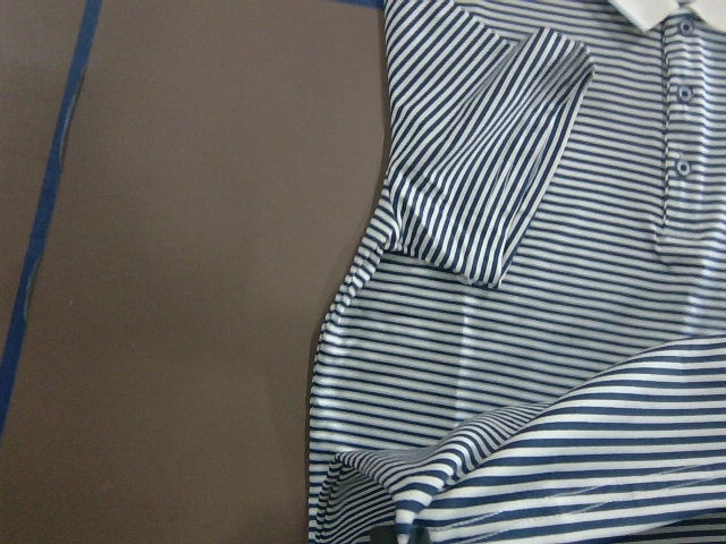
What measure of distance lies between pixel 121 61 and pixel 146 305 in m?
0.159

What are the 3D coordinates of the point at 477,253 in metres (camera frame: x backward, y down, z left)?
(-0.327, -0.014, -0.070)

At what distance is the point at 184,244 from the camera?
322 mm

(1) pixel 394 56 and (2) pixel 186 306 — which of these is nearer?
(2) pixel 186 306

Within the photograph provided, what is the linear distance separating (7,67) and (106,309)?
0.170m

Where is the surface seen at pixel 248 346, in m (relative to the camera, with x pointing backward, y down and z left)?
(-0.316, 0.043, 0.069)

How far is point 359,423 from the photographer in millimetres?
313

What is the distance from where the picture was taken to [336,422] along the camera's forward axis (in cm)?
31.2

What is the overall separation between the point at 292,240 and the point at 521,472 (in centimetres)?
19.3

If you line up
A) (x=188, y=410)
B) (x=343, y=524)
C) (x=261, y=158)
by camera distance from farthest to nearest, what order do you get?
(x=261, y=158) > (x=188, y=410) > (x=343, y=524)

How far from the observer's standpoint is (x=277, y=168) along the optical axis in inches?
13.14

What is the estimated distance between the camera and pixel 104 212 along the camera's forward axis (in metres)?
0.322

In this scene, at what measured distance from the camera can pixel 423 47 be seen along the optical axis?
13.77 inches

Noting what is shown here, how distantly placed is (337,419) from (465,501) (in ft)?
0.468

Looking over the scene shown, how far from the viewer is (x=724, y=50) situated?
36.5 centimetres

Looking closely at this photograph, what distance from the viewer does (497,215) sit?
333mm

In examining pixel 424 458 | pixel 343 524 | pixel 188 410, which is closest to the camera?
pixel 424 458

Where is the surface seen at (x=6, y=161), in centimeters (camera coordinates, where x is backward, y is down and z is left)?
(-32.2, -7.0, 21.9)

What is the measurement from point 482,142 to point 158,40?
220mm

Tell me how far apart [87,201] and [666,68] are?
0.388 metres

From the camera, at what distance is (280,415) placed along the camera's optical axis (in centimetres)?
31.1

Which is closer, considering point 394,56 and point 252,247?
point 252,247

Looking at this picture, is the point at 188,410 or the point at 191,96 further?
the point at 191,96
